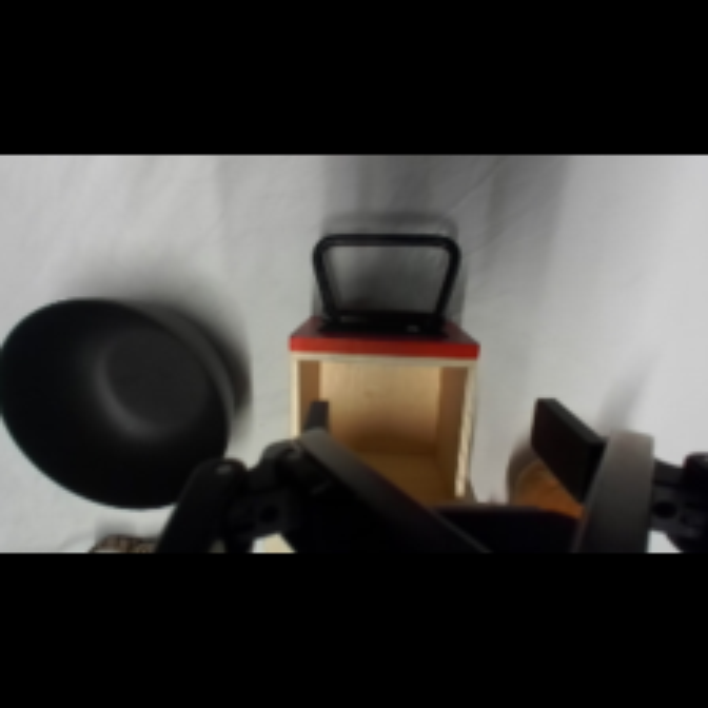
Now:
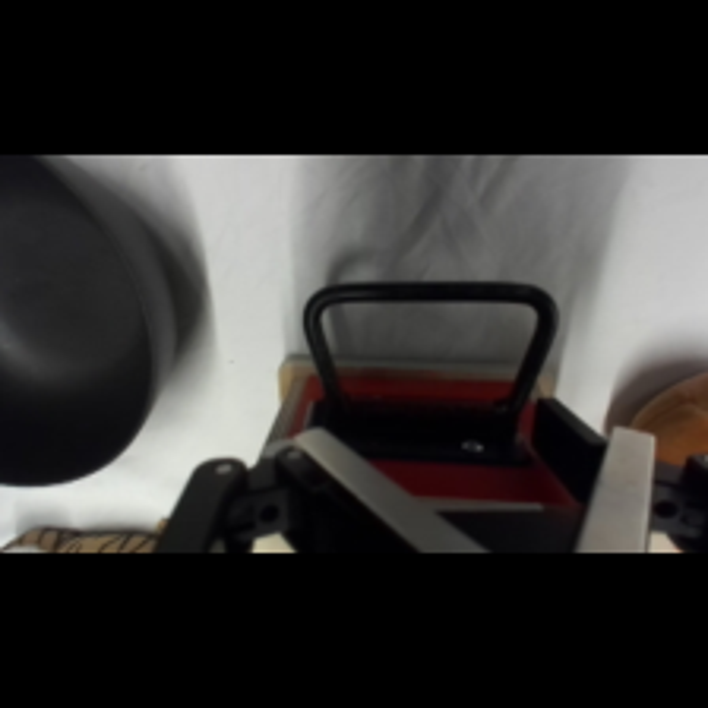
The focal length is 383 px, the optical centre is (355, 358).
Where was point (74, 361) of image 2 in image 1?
[156, 427]
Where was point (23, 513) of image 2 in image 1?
[102, 525]
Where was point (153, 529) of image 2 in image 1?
hidden
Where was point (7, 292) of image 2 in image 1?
[119, 383]
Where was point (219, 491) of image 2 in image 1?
on the gripper
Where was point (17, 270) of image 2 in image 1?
[127, 370]
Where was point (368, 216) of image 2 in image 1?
hidden
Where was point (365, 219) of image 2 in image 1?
hidden
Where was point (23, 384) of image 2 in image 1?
[123, 441]
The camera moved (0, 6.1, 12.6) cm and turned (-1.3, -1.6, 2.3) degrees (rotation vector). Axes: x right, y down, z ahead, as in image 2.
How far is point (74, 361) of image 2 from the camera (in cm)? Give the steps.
Same point in image 1: (156, 427)
Lens distortion: small
Corrected for the turn = (156, 427) rotated by (1.3, 1.6, -2.3) degrees = (173, 425)
Shift in x = 173 − 74 = 99 px
Pixels from centre = 173 − 355 = -182 px
Depth = (focal length × move right − pixels from centre × move ahead) ÷ shift = (383 × 0 − (-182) × 12.6) ÷ 99 = (0 − (-2293.2)) ÷ 99 = 2293.2 ÷ 99 = 23.2 cm
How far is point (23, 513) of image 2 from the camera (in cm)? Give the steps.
Same point in image 1: (102, 525)
Lens distortion: small
Corrected for the turn = (102, 525) rotated by (1.3, 1.6, -2.3) degrees = (126, 521)
Shift in x = 126 − 23 = 103 px
Pixels from centre = 126 − 355 = -229 px
Depth = (focal length × move right − pixels from centre × move ahead) ÷ shift = (383 × 0 − (-229) × 12.6) ÷ 103 = (0 − (-2885.4)) ÷ 103 = 2885.4 ÷ 103 = 28.0 cm
